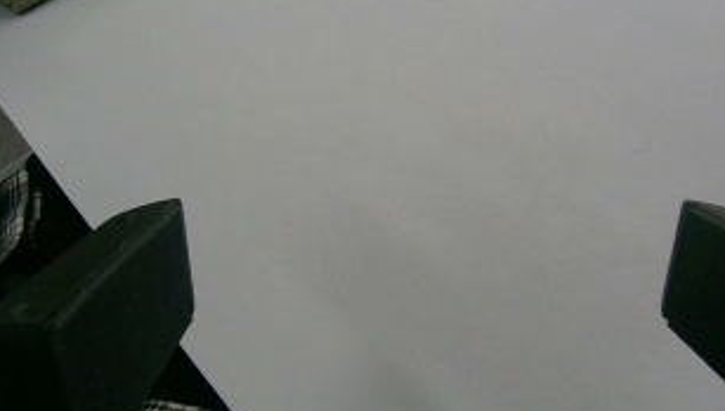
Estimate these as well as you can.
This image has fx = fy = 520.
### Compare the depth of the point at (159, 53) and the point at (681, 93). Which is farther?
the point at (159, 53)

### Find the depth of the point at (712, 100).
9.5in

### Tell me the distance between the camera and the point at (464, 5).
12.2in

